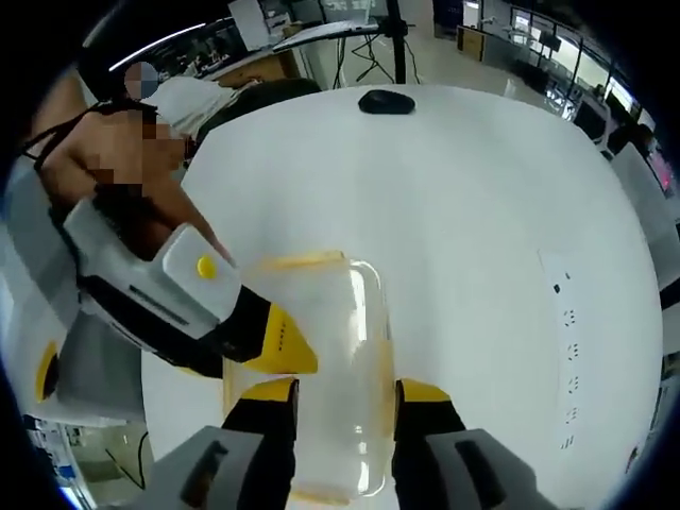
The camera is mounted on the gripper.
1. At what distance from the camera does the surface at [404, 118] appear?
12.2 inches.
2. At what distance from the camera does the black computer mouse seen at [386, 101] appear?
12.1 inches.
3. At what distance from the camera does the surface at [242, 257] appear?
10.1 inches.
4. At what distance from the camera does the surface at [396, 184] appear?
10.1 inches.
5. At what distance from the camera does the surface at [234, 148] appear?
14.1 inches.
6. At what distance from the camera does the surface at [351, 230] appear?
9.6 inches.
